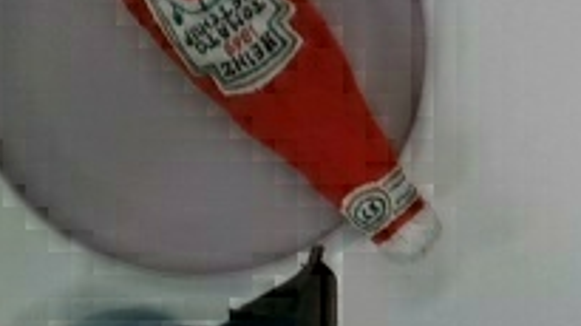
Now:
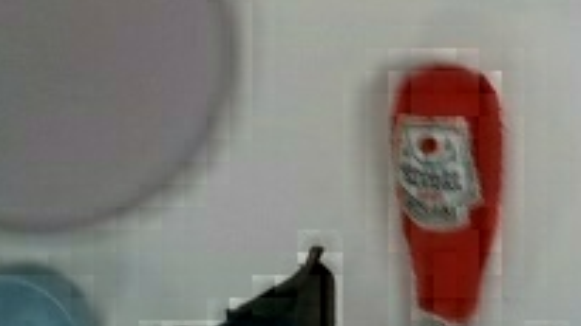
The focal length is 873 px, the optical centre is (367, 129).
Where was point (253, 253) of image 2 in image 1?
out of view
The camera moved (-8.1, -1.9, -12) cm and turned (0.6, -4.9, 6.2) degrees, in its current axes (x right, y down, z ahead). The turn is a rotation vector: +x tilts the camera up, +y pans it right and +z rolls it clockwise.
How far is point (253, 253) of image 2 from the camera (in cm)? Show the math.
Same point in image 1: out of view, so can't triangulate
Depth ≈ 56.4 cm
